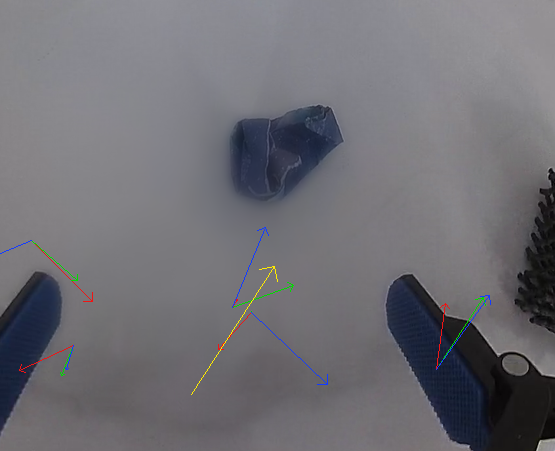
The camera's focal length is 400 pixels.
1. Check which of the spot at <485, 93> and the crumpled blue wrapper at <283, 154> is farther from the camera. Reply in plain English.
The spot at <485, 93> sits farther back.
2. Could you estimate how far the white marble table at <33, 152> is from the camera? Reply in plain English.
The camera is 0.162 m from the white marble table at <33, 152>.
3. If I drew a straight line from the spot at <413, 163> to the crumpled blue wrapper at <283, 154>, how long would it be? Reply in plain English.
The distance is about 0.090 m.
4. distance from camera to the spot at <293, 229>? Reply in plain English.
Its depth is about 0.186 m.
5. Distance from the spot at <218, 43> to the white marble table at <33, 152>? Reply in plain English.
I get 0.114 m.
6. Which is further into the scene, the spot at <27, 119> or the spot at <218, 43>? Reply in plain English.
The spot at <218, 43> lies farther out.
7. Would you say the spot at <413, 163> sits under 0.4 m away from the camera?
yes
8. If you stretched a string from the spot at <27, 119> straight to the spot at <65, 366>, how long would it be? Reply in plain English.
Looks like 0.119 m.
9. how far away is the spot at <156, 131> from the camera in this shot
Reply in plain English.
Depth: 0.181 m.
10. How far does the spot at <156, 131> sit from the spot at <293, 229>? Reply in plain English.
Best guess: 0.080 m.
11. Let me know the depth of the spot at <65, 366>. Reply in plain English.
Close to 0.145 m.
